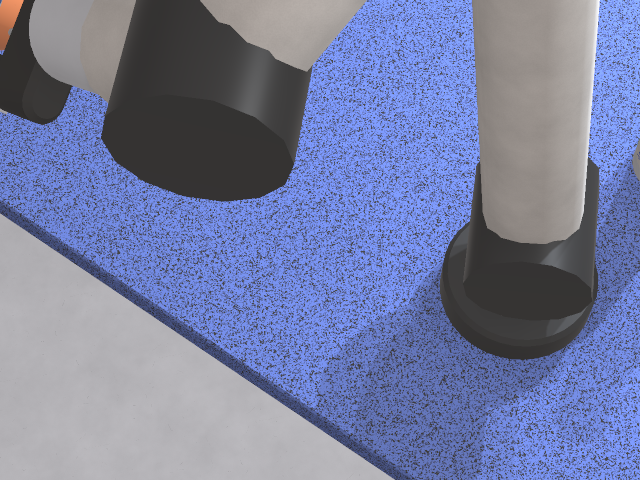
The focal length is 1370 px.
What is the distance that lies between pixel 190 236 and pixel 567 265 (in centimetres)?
34.3

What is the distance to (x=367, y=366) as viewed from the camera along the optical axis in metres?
1.118

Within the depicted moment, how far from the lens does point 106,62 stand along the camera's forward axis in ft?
2.335

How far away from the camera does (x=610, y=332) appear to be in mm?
1132

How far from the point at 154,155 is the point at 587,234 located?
0.440m

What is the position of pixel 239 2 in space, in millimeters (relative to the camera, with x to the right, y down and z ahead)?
(-38, -113, 653)

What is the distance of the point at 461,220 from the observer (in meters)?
1.182

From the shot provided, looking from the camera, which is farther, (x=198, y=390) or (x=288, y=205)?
(x=198, y=390)

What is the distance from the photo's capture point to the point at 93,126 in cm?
122.8

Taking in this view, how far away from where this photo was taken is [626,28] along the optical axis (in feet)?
4.197

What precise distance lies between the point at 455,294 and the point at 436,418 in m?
0.101

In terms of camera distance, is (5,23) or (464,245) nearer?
(5,23)

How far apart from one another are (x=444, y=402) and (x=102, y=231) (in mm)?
328

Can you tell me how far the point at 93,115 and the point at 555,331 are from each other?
17.96 inches

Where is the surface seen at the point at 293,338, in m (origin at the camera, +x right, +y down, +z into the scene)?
(-0.022, 0.081, 1.130)

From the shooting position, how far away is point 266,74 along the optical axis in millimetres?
657

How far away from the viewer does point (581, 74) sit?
0.835 metres

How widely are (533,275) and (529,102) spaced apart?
0.200 metres

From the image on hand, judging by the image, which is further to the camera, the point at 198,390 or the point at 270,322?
the point at 198,390

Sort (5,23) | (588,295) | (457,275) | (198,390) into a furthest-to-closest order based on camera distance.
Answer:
1. (198,390)
2. (457,275)
3. (588,295)
4. (5,23)

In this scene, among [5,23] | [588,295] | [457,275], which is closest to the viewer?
[5,23]

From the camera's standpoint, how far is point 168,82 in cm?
64.2

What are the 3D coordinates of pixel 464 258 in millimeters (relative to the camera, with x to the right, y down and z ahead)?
(119, 15, 1126)
